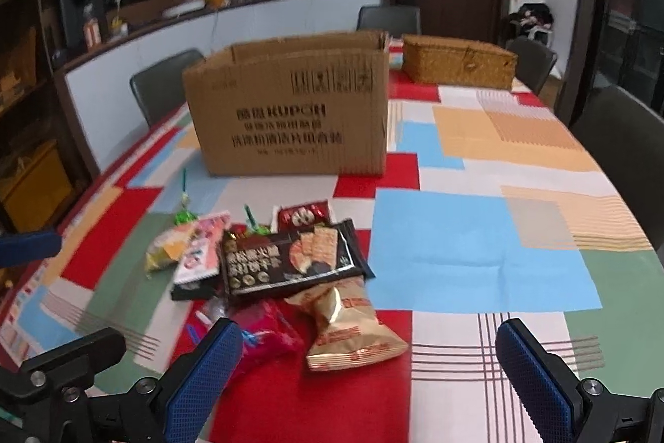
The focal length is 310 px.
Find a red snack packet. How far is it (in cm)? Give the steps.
Pixel: (304, 214)
Edge pixels: (275, 220), (330, 211)
Size in the image = sqrt((330 - 275)^2 + (220 - 211)^2) = 56 px
True size ≈ 5.5 cm
Distance from the camera = focal length * true size / size in the image = 310 * 5.5 / 56 = 30.4 cm
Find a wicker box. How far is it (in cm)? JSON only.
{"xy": [433, 60], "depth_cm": 59.6}
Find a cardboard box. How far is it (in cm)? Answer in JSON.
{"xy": [299, 105], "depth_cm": 30.1}
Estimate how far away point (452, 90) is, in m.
0.61
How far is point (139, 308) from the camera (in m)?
0.23
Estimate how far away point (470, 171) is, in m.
0.38
